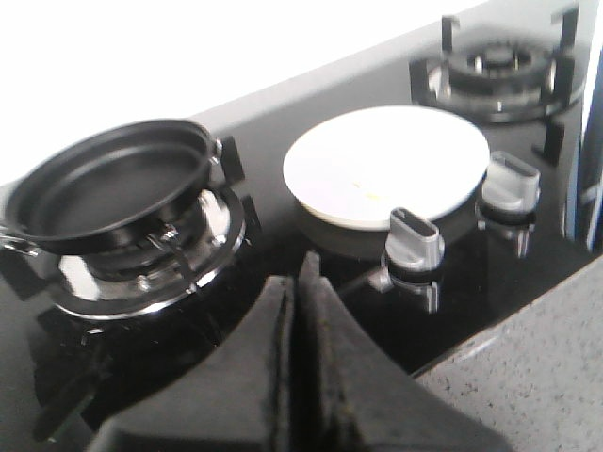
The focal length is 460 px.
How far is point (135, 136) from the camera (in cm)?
43.1
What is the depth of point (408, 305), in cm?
31.6
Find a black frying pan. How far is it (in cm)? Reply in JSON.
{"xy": [107, 192], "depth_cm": 39.4}
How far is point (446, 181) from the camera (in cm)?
40.0
